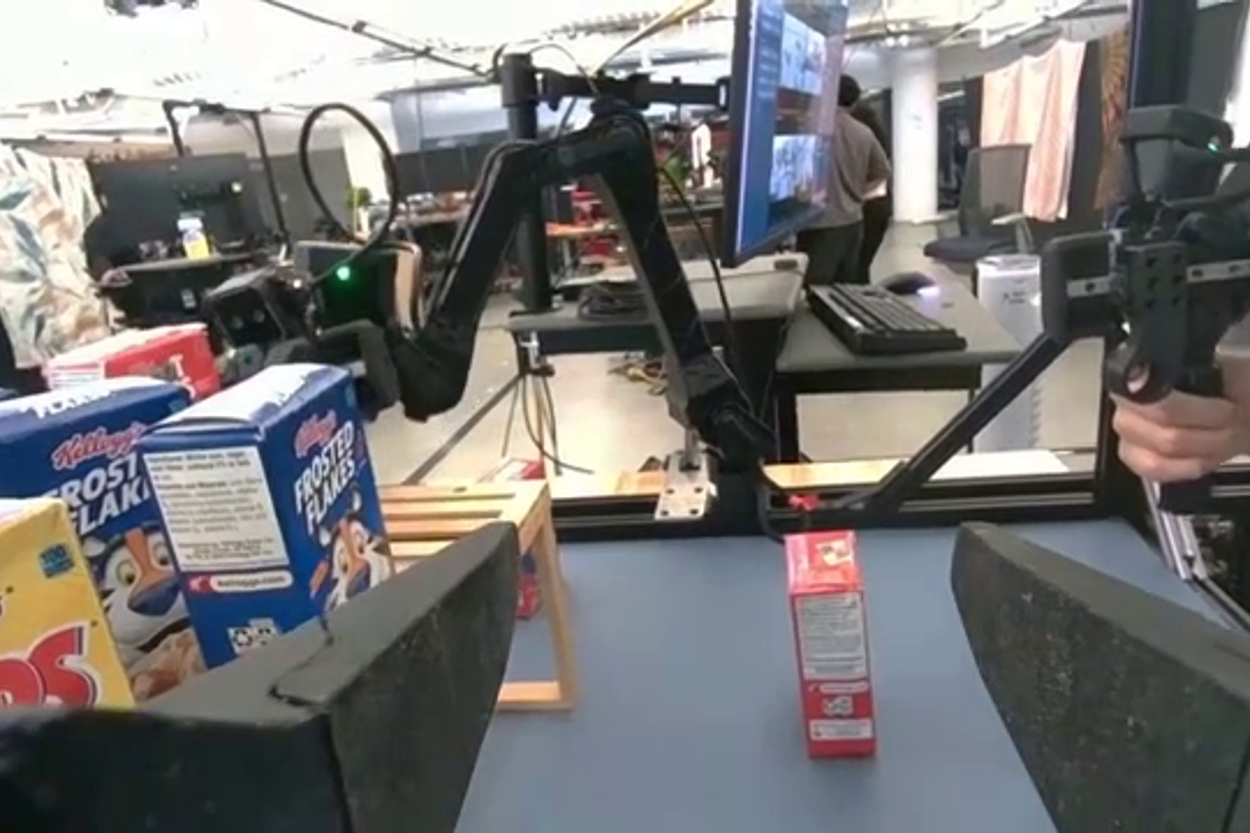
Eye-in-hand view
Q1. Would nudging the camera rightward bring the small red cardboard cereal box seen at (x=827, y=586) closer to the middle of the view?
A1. yes

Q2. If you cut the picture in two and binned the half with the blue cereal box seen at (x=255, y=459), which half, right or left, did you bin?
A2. left

